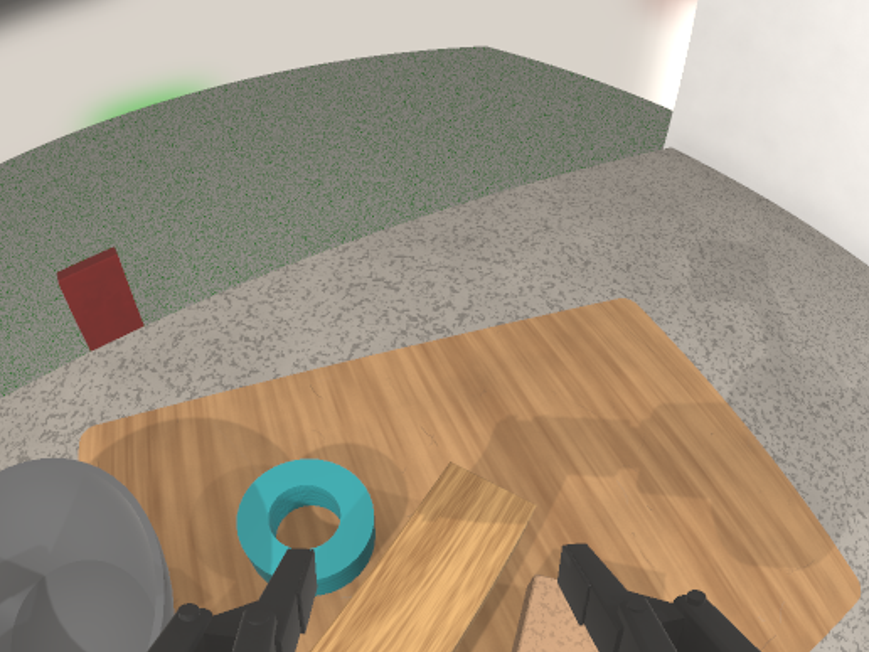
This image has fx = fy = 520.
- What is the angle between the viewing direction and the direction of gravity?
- 49°.
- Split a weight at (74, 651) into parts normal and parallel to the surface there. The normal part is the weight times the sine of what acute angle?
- 90°.
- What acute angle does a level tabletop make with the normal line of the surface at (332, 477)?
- 90°.
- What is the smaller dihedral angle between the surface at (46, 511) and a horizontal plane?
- 67°.
